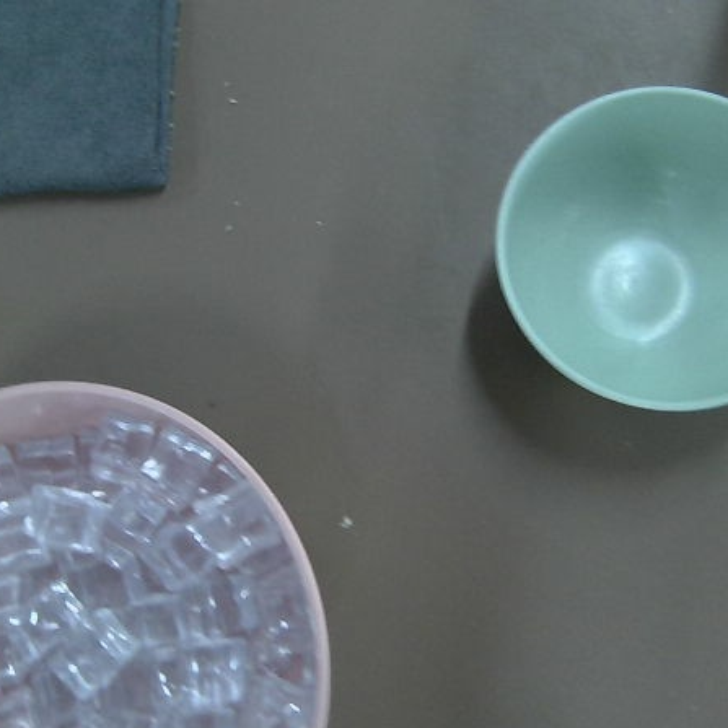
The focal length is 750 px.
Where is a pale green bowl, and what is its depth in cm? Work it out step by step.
Location: (671, 251)
Edge pixels: (670, 88), (670, 409)
Apparent size = 409 − 88 = 321 px
Real size ≈ 13.6 cm
Depth = focal length × real size ÷ apparent size = 750 × 13.6 ÷ 321 = 31.8 cm
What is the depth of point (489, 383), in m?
0.356
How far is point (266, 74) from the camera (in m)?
0.393
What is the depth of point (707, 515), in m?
0.337
